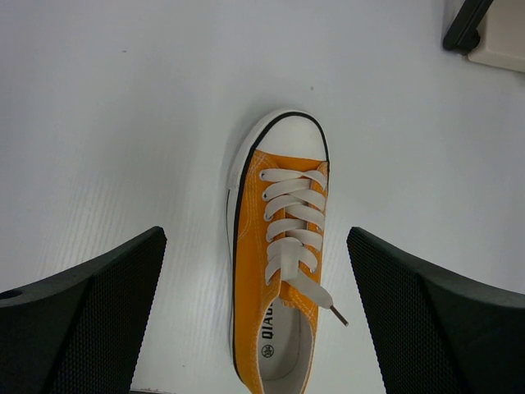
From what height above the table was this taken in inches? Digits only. 12
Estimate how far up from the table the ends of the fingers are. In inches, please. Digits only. 6
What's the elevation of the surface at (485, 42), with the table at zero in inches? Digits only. 1
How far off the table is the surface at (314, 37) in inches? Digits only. 0
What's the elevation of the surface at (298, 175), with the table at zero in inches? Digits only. 2
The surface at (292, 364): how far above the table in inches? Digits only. 1
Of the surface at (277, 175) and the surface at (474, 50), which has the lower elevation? surface at (474, 50)
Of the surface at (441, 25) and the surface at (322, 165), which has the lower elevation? surface at (441, 25)
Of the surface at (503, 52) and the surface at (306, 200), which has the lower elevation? surface at (503, 52)
